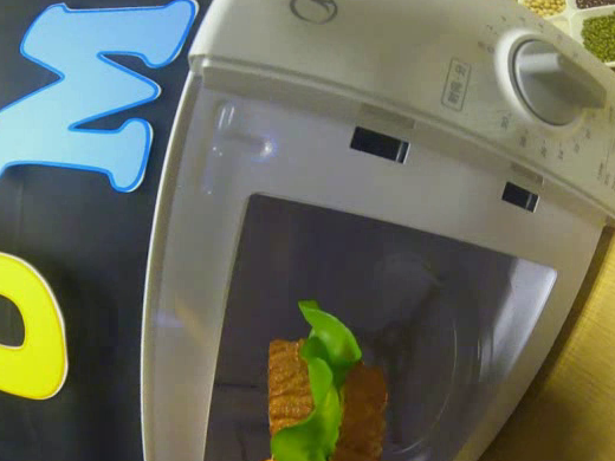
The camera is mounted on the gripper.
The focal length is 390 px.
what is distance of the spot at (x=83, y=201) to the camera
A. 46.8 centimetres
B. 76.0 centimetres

A

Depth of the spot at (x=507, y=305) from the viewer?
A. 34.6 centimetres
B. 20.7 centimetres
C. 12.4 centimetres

B

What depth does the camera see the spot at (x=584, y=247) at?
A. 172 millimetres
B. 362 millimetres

A

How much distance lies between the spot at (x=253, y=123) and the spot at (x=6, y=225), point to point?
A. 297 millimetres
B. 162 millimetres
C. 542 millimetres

C

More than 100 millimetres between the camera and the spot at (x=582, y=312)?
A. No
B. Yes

B

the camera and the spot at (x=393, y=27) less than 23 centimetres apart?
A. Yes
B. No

A

